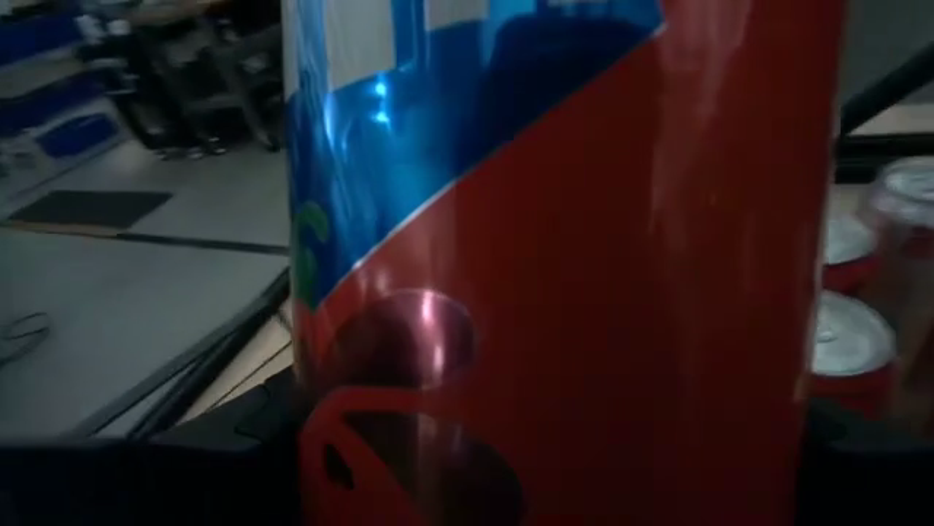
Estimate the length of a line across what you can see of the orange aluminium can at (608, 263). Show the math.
Actual size ≈ 6.6 cm
Opposite edges: (294, 263), (819, 263)
Apparent size = 819 - 294 = 525 px
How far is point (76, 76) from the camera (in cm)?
419.8
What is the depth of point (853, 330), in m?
0.217
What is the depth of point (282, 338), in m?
0.486
